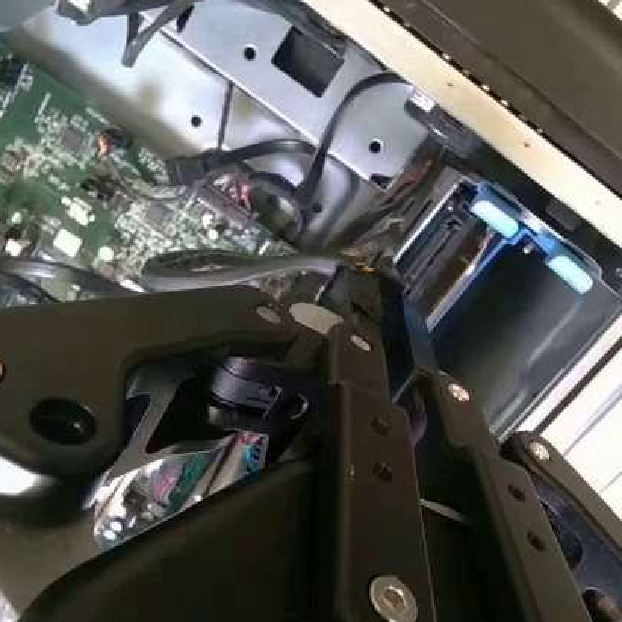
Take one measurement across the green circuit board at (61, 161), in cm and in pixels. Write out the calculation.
Actual size ≈ 8.2 cm
Edge pixels: (23, 230), (92, 108)
Apparent size = √((92 - 23)² + (230 - 108)²) = 140 px
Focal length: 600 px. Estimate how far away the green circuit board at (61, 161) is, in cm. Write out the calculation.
Distance from the camera = focal length × actual size / apparent size = 600 × 8.2 / 140 = 35.1 cm
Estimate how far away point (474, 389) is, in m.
0.270
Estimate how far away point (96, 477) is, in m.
0.067
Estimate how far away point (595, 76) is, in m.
0.164
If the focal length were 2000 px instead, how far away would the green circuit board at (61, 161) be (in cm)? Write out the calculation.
Distance from the camera = focal length × actual size / apparent size = 2000 × 8.2 / 140 = 117.1 cm
